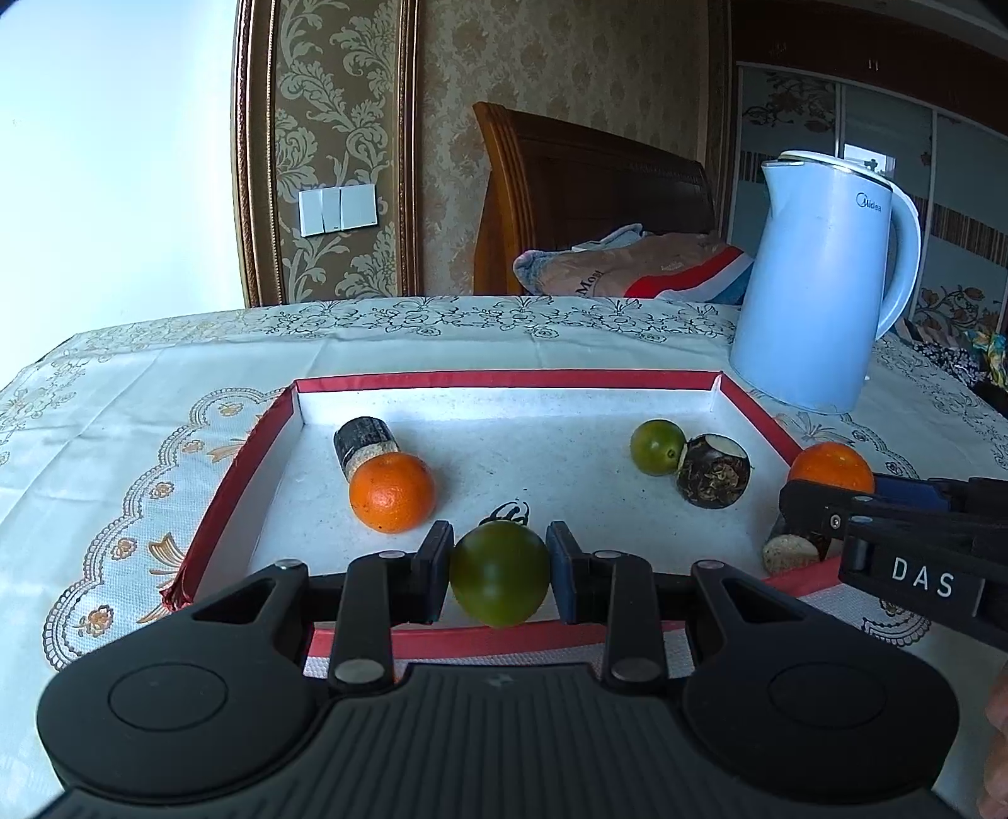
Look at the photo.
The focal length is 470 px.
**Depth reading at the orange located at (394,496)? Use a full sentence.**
In camera coordinates, the orange located at (394,496) has a depth of 21.5 cm.

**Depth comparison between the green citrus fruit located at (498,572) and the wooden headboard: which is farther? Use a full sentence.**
As for the green citrus fruit located at (498,572) and the wooden headboard, the farther away is the wooden headboard.

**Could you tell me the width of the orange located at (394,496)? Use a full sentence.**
The true width of the orange located at (394,496) is 4.3 cm.

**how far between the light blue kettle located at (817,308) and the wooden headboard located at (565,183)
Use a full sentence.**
From the light blue kettle located at (817,308) to the wooden headboard located at (565,183) it is 109.6 cm.

